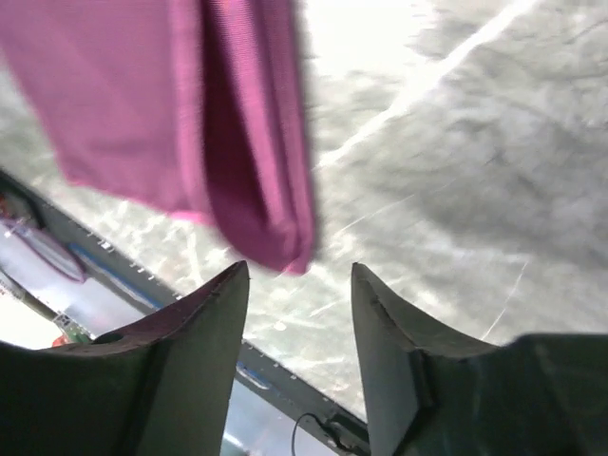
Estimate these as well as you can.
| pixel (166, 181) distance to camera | 25.5 cm |
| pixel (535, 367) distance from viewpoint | 3.2 cm |
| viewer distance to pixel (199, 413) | 8.7 cm |
